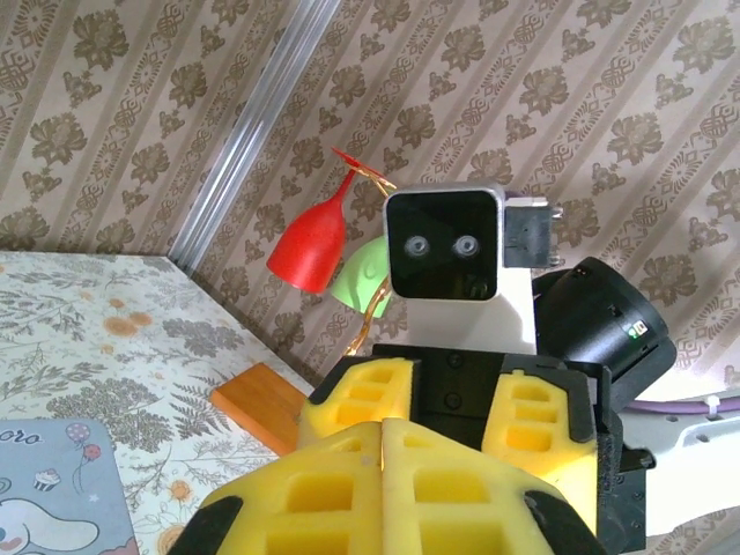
Query: Estimate depth: the spot at (342,352). Report lengths in centimeters. Just the number.
Result: 76.6
Query: whats closer to the camera the spot at (581,232) or the spot at (318,357)
Result: spot at (581,232)
Query: What's the camera's distance to the spot at (673,199)? Report lengths in centimeters. Just the number.
Result: 59.6
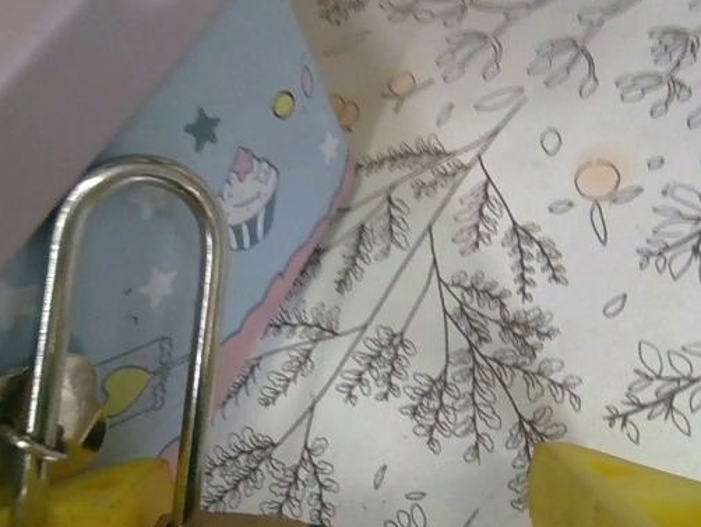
Query: Estimate depth: the spot at (71,422). Report lengths in centimeters. Just the number.
Result: 7.5
Query: whats closer to the camera the spot at (260,487) or the spot at (98,130)
Result: spot at (98,130)
Query: What's the camera's distance to the spot at (426,404)? Report lengths in centimeters. Just the number.
Result: 11.3
